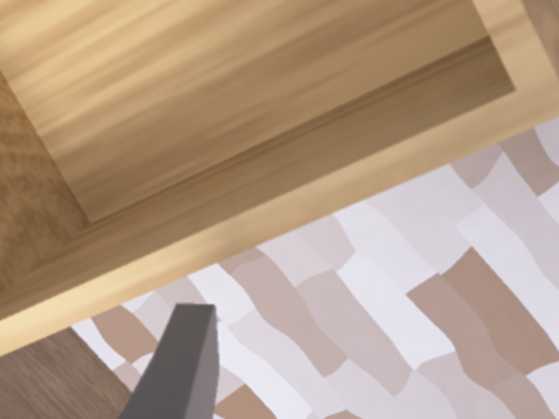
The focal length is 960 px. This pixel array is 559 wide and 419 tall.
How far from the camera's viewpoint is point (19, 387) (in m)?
1.516

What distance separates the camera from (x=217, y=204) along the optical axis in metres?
0.168

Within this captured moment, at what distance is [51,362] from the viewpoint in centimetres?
148.1

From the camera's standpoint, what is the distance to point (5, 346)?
173 millimetres

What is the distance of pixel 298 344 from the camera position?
9.12 inches

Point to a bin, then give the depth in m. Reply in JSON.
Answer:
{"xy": [128, 9], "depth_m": 0.209}
